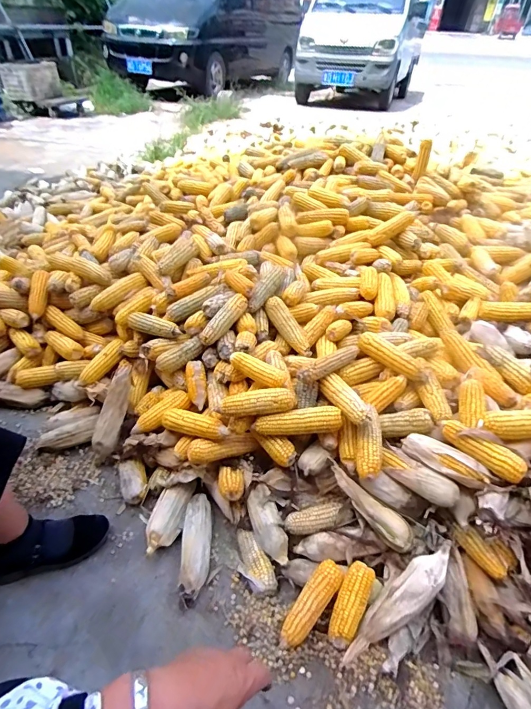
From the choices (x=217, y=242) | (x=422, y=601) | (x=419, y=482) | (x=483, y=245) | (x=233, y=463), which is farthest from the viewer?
(x=483, y=245)

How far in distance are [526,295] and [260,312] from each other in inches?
28.00

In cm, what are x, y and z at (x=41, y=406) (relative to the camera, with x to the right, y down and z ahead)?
(-65.0, 15.2, 113.2)

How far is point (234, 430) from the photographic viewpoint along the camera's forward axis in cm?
84.7

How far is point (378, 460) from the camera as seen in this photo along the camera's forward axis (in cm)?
77.7

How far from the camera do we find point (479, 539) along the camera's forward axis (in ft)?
2.464

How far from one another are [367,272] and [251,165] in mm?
1075

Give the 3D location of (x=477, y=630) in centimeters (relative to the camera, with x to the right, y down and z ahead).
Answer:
(38.0, 49.5, 69.9)

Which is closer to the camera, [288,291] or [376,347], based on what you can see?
[376,347]

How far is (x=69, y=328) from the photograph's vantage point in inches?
45.99

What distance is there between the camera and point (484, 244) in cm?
141.6

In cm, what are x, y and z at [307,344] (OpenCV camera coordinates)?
(10.6, -2.5, 101.0)

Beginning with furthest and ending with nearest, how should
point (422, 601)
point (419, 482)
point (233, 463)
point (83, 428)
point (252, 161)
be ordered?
point (252, 161) > point (83, 428) > point (233, 463) > point (419, 482) > point (422, 601)

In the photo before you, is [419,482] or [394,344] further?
[394,344]

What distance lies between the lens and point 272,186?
1.633 meters

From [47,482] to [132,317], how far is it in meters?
0.461

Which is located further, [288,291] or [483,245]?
[483,245]

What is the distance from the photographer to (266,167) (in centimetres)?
189.3

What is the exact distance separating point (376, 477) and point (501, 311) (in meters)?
0.607

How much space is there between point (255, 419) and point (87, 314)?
652 millimetres

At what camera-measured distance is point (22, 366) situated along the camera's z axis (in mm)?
1159

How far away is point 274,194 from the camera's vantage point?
160.6 cm

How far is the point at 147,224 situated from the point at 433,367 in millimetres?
1156
